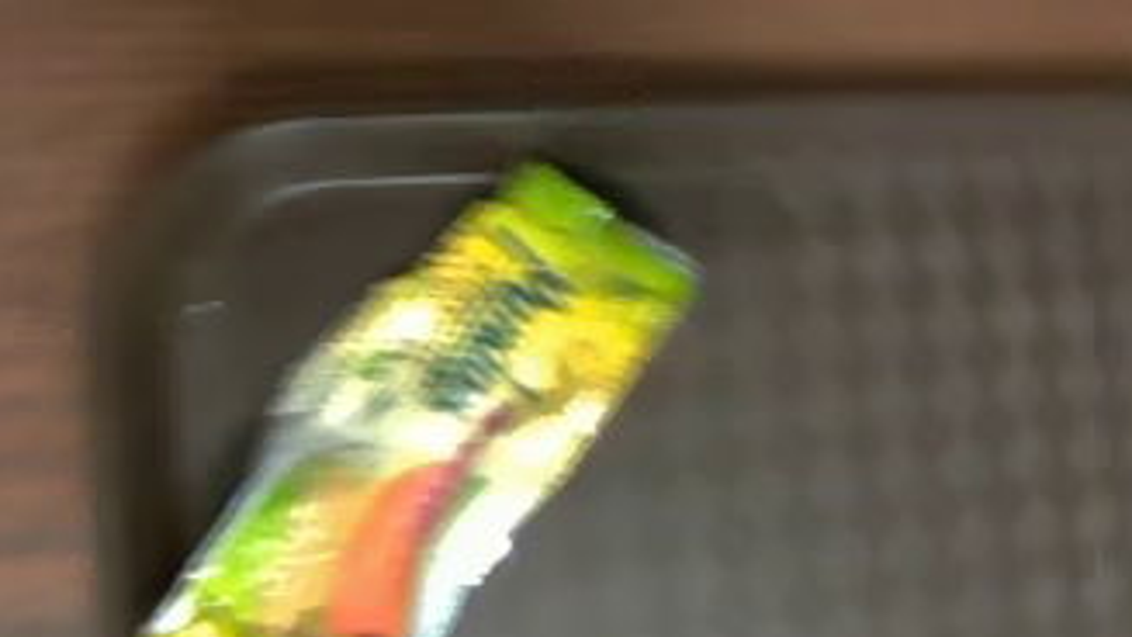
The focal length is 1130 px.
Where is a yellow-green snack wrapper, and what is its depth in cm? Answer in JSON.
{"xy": [448, 403], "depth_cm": 23.6}
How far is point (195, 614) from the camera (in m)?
0.215
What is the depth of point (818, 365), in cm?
27.3
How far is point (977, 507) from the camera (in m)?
0.281
